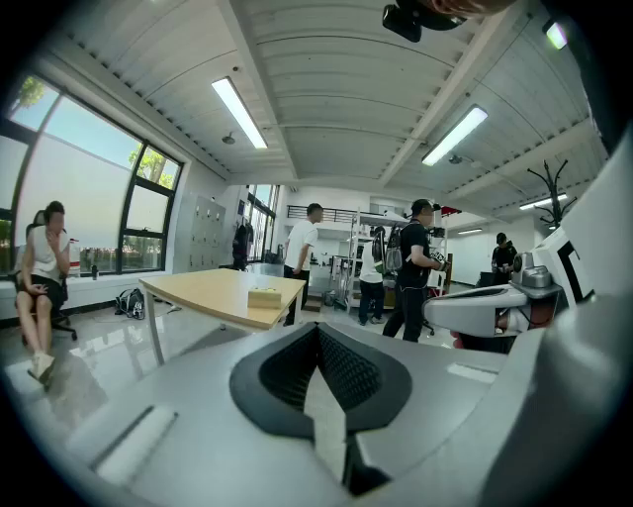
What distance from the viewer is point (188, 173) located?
6.787ft

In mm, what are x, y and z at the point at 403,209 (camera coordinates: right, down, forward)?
(3240, -1565, 5001)

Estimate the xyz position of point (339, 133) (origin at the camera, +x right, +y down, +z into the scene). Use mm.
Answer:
(346, -1722, 1830)

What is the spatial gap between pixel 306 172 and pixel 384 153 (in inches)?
65.76

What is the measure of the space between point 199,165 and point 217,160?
1.464ft

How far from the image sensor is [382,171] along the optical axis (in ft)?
8.846

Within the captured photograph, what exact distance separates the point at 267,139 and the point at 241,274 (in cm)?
215.0

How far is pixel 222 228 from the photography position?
111.31 inches

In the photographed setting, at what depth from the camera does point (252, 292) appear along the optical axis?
2.096 ft

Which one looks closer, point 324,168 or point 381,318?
point 381,318

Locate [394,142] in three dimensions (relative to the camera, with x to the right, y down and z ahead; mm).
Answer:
(1178, -1650, 1806)

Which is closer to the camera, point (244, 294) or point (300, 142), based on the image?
point (244, 294)

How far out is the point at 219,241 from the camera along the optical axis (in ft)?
9.120

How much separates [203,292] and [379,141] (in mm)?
2734

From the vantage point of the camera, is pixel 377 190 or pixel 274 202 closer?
pixel 377 190

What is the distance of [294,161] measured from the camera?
253.7 cm

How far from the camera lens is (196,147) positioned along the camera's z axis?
1963 mm

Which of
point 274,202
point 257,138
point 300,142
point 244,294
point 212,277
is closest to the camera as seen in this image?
point 244,294

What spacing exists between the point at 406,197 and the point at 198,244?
4341 mm

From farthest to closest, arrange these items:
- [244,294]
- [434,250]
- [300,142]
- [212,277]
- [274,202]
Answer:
[274,202] > [434,250] > [300,142] > [212,277] > [244,294]

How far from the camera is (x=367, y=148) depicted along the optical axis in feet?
6.793

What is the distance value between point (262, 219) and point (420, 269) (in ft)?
16.136

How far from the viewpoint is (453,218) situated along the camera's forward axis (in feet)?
14.017
